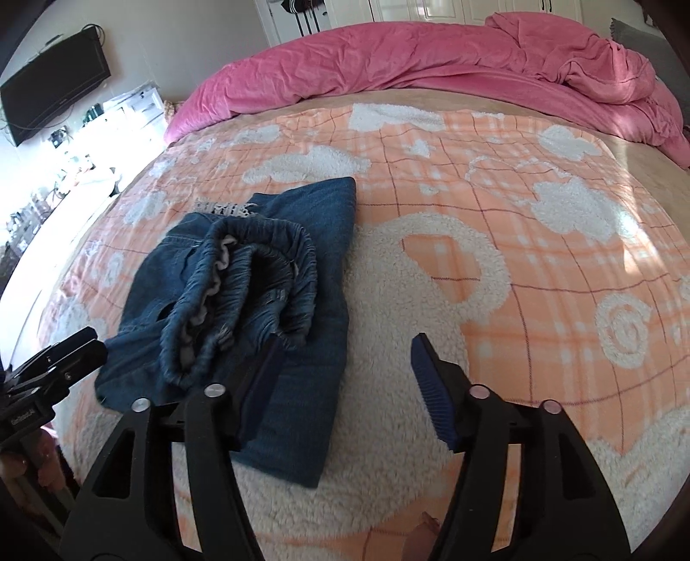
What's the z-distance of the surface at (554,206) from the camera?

approx. 7.6 inches

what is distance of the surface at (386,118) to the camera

approx. 13.2 inches

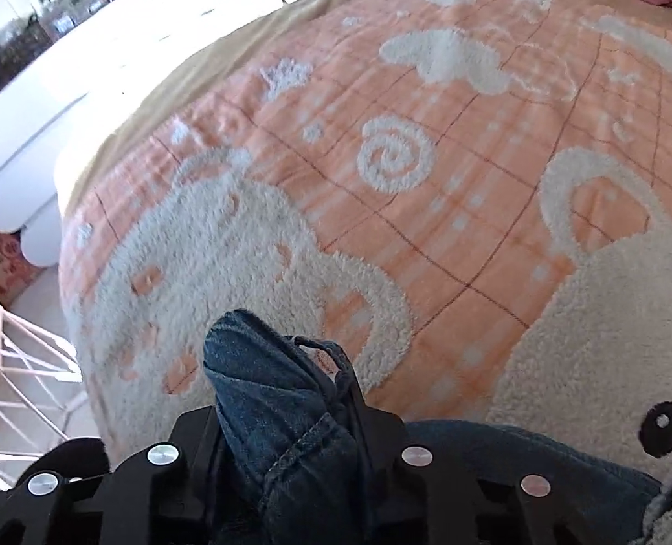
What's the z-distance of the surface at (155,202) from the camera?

approx. 12.1 inches

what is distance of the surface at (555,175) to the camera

approx. 8.9 inches

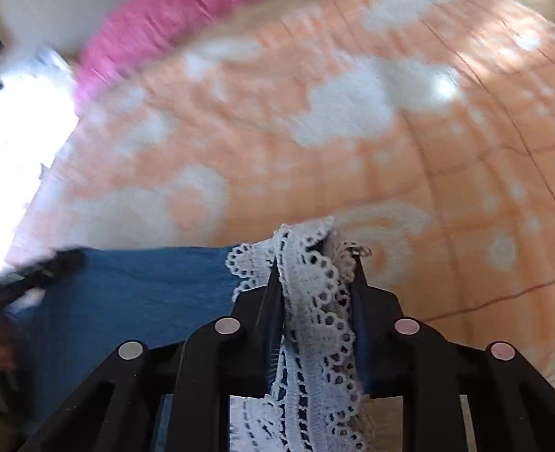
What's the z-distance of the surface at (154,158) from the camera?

approx. 14.9 inches

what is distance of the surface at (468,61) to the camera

approx. 7.7 inches

